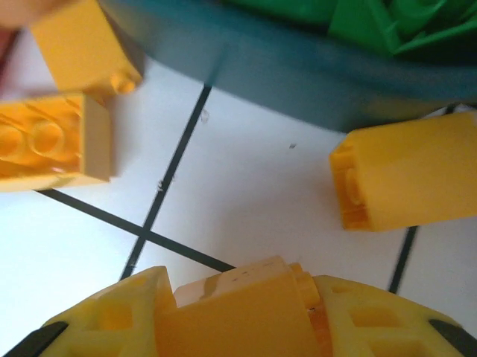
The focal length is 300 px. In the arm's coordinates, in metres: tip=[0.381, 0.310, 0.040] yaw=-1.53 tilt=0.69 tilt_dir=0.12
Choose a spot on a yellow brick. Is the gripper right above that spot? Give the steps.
Yellow brick: pixel (238, 294)
Spot straight below the gripper: (244, 290)
Error right in the picture ≈ 0.000 m
Error up in the picture ≈ 0.003 m
Picture right, in the arm's axes = (cos(yaw), sin(yaw)) = (cos(-1.53), sin(-1.53)) = (0.041, -0.999)
Picture up, in the arm's axes = (-sin(yaw), cos(yaw)) = (0.999, 0.041)
Move = error right * picture right + error up * picture up = 0.000 * (0.041, -0.999) + 0.003 * (0.999, 0.041) = (0.003, 0.000) m
Goal = tip + move = (0.381, 0.310) + (0.003, 0.000) = (0.384, 0.310) m
Length of the move = sqrt(0.003^2 + 0.000^2) = 0.003 m
Lined up (within 0.02 m)? 0.003 < 0.02, so yes
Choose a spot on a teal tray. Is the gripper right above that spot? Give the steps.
Teal tray: pixel (298, 82)
Spot straight below the gripper: (244, 290)
Error right in the picture ≈ 0.016 m
Error up in the picture ≈ 0.054 m
Picture right, in the arm's axes = (cos(yaw), sin(yaw)) = (cos(-1.53), sin(-1.53)) = (0.041, -0.999)
Picture up, in the arm's axes = (-sin(yaw), cos(yaw)) = (0.999, 0.041)
Move = error right * picture right + error up * picture up = 0.016 * (0.041, -0.999) + 0.054 * (0.999, 0.041) = (0.055, -0.014) m
Goal = tip + move = (0.381, 0.310) + (0.055, -0.014) = (0.436, 0.296) m
Length of the move = sqrt(0.055^2 + (-0.014)^2) = 0.057 m
Lined up (within 0.02 m)? 0.057 >= 0.02, so no
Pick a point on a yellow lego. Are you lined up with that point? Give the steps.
Yellow lego: pixel (52, 141)
Spot straight below the gripper: (244, 290)
Error right in the picture ≈ -0.073 m
Error up in the picture ≈ 0.054 m
Picture right, in the arm's axes = (cos(yaw), sin(yaw)) = (cos(-1.53), sin(-1.53)) = (0.041, -0.999)
Picture up, in the arm's axes = (-sin(yaw), cos(yaw)) = (0.999, 0.041)
Move = error right * picture right + error up * picture up = -0.073 * (0.041, -0.999) + 0.054 * (0.999, 0.041) = (0.051, 0.075) m
Goal = tip + move = (0.381, 0.310) + (0.051, 0.075) = (0.432, 0.385) m
Length of the move = sqrt(0.051^2 + 0.075^2) = 0.091 m
Lined up (within 0.02 m)? 0.091 >= 0.02, so no
